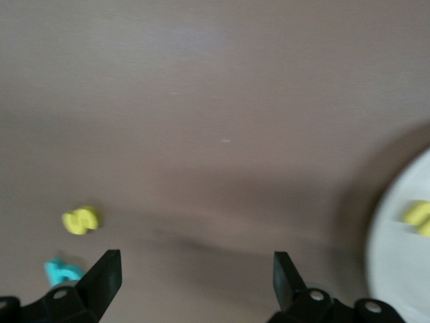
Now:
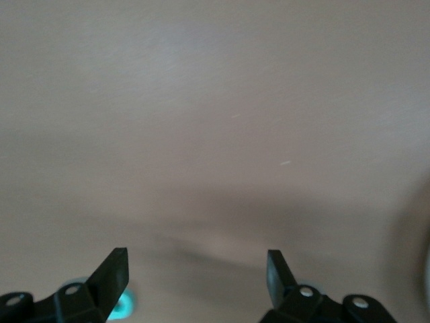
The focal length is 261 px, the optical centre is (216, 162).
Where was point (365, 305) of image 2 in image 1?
on the gripper
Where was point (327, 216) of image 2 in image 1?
[272, 193]
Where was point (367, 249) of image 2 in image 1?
[313, 226]
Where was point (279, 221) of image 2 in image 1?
[224, 199]
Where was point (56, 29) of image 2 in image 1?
out of view
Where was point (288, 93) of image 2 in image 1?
[229, 67]
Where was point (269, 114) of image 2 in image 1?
[210, 90]
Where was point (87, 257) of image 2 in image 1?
[39, 236]
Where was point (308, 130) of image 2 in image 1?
[250, 106]
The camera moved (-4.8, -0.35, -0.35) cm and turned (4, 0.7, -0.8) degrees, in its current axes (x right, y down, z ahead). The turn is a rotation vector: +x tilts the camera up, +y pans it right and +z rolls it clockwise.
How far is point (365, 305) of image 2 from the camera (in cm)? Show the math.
Match in image 1: it moves with the camera, so can't triangulate
Depth ≈ 9.6 cm
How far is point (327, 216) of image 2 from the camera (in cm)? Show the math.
Match in image 1: (272, 193)
Lens distortion: small
Corrected for the turn = (272, 193) rotated by (-4, -0.7, 0.8) degrees = (269, 212)
Shift in x = 269 - 327 = -58 px
Pixels from centre = 269 - 216 = 53 px
Depth = (focal length × move right - pixels from centre × move ahead) / shift = (261 × (-4.8) - 53 × (-0.35)) / (-58) = (-1252.8 - (-18.55)) / (-58) = -1234.25 / (-58) = 21.3 cm
